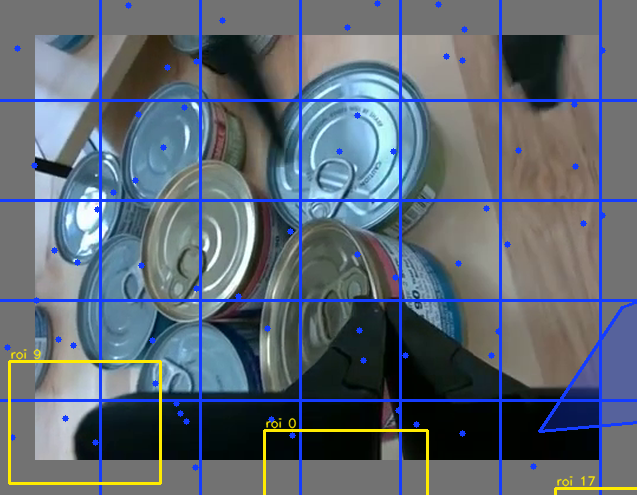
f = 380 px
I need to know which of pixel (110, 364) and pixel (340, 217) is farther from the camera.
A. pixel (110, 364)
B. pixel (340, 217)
A
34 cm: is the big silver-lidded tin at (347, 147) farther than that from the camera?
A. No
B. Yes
A
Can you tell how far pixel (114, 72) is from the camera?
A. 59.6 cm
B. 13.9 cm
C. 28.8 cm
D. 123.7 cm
C
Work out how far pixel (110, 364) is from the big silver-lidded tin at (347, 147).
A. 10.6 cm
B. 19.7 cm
B
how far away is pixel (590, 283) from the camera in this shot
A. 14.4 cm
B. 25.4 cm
A
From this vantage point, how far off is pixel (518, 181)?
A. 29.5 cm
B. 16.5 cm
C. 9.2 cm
B
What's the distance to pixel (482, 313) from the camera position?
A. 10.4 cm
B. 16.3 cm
B
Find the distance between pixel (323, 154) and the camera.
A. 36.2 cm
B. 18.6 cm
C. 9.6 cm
B
